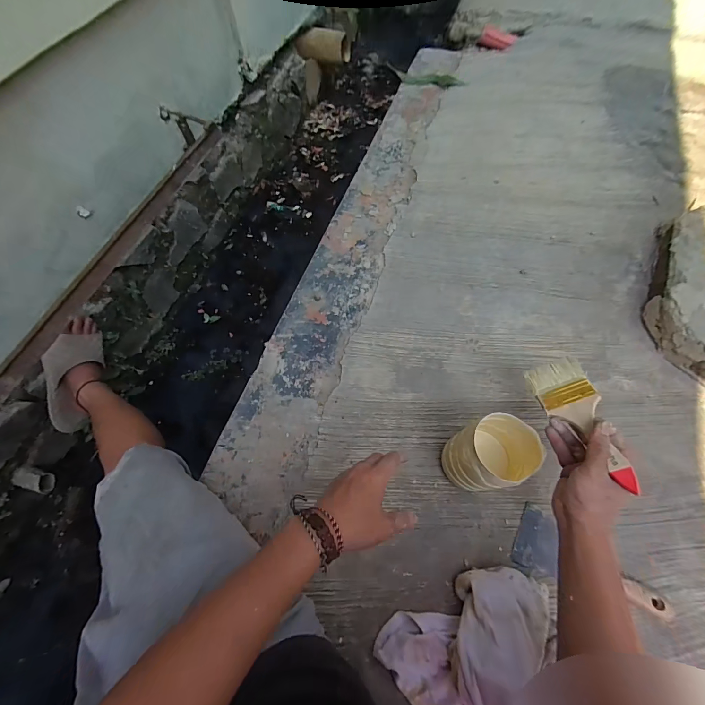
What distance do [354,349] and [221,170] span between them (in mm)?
788

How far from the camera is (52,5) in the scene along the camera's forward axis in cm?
58.4

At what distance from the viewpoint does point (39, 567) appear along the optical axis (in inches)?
29.57

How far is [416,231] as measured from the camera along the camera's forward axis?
2.546 feet

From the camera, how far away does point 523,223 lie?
76.8 cm

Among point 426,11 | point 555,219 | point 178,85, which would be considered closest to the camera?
point 555,219

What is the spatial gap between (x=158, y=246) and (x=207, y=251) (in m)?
0.189

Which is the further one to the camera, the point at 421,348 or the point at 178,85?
the point at 178,85

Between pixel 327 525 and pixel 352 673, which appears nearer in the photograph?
pixel 327 525

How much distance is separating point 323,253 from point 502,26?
1118mm

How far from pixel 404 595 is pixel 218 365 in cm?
71.6

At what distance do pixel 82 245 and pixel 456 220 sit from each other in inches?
32.51

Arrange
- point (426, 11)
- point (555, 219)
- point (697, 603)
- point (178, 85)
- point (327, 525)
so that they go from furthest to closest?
point (426, 11) > point (178, 85) > point (555, 219) > point (697, 603) > point (327, 525)

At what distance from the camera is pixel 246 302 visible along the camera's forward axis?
1043 millimetres

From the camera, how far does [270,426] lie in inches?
23.07

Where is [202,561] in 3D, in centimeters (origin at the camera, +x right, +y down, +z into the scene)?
(-16.6, 23.1, 38.2)

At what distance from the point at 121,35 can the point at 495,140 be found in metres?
0.883

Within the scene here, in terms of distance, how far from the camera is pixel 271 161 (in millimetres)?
1282

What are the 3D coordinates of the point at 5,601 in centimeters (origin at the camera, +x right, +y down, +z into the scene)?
(-72.3, 52.0, 71.9)

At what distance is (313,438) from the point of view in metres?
0.574

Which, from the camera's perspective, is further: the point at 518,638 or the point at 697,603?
the point at 697,603

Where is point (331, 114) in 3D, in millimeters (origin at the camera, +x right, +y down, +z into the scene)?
(-89, -1007, 1458)

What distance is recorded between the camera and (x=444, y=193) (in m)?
0.829
